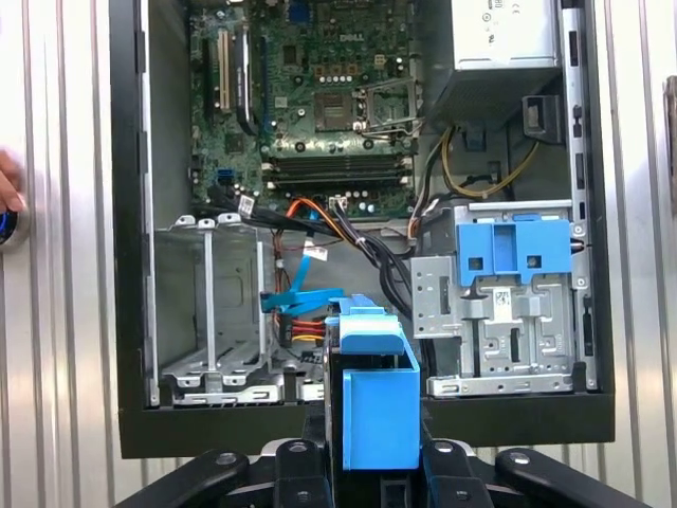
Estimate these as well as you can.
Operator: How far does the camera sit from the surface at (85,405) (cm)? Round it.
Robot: Looks like 48 cm.
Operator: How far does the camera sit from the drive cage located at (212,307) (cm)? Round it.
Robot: Looks like 32 cm.
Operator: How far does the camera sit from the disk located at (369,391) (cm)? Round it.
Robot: Looks like 11 cm.
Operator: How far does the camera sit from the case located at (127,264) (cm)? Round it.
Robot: Looks like 30 cm.
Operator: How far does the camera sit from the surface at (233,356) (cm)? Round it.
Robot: Looks like 38 cm.
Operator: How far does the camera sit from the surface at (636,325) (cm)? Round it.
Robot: Looks like 47 cm.
